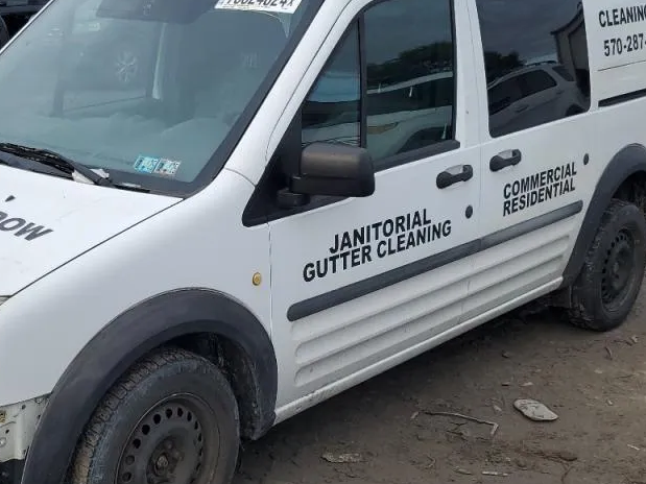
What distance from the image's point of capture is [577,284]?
535 cm

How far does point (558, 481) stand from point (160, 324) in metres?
1.86

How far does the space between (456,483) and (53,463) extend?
174 centimetres

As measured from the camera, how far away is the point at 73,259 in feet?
9.45

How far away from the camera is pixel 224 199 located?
3.23 meters

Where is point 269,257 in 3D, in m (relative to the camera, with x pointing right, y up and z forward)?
(-0.18, -0.05, 3.39)

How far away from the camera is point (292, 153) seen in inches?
134

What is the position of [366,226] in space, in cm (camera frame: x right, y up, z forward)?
(15, 5, 373)

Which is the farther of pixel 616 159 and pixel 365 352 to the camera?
pixel 616 159

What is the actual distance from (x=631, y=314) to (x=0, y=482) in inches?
162

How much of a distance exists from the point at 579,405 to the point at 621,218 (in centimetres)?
112

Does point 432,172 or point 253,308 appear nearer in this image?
point 253,308

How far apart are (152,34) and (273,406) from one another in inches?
57.0

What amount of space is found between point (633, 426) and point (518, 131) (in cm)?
135

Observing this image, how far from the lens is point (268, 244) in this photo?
3.38m

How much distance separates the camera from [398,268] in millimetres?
3928

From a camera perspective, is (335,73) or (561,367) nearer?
(335,73)

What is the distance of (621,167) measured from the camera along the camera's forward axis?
5340 mm

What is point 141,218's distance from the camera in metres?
3.08

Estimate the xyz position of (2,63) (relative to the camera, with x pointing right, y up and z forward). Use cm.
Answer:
(-132, 74, 416)

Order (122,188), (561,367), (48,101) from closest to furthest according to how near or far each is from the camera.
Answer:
(122,188)
(48,101)
(561,367)

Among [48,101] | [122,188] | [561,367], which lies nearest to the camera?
[122,188]

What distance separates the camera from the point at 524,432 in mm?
4498
